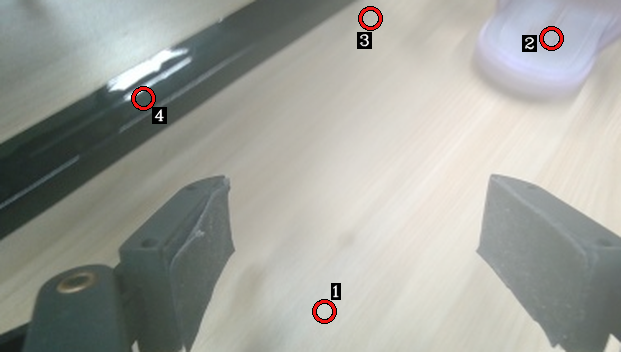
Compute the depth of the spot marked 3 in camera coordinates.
About 0.199 m.

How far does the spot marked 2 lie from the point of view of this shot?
About 0.180 m.

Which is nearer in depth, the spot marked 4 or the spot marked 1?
The spot marked 1.

